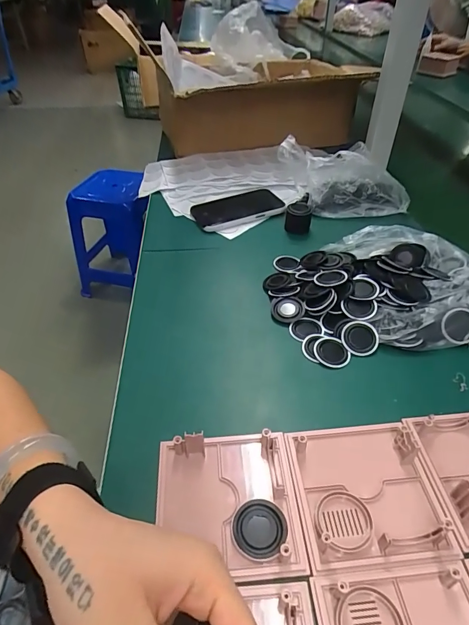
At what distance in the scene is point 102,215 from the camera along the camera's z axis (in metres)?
1.480

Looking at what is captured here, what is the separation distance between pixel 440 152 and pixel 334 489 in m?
0.913

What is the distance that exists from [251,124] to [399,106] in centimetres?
31.5

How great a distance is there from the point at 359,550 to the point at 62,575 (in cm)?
20.1

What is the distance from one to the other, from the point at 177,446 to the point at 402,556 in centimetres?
18.7

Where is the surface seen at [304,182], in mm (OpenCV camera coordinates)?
(125, -233, 690)

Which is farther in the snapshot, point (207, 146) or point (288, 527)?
point (207, 146)

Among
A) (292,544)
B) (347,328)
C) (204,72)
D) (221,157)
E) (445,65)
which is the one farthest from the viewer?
(445,65)

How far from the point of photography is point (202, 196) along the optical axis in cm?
68.3

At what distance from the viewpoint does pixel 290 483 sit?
1.014ft

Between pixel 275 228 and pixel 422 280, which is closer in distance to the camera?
pixel 422 280

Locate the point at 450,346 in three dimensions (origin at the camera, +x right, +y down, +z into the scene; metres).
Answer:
(0.238, 0.038, 0.424)

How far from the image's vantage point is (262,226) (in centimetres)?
63.0

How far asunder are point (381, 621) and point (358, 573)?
2.7cm

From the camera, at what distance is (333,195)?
624mm

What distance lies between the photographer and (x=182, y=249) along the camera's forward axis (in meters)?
0.574

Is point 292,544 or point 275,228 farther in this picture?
point 275,228

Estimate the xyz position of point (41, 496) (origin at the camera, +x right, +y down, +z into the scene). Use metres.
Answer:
(-0.106, 0.101, 0.211)

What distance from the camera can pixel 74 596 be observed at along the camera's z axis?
0.548ft

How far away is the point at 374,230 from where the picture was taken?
1.714 feet

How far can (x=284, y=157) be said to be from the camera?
0.659 metres

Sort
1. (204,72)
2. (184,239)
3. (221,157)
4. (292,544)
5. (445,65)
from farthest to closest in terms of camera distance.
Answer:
(445,65) → (204,72) → (221,157) → (184,239) → (292,544)

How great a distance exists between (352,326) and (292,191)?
1.169 ft
